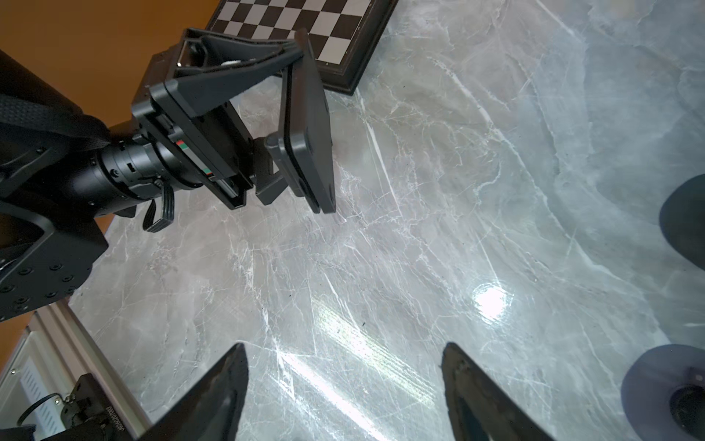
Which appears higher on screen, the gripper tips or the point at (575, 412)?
The gripper tips.
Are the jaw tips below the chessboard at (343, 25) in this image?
Yes.
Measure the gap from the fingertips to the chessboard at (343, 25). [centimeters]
38.2 centimeters.
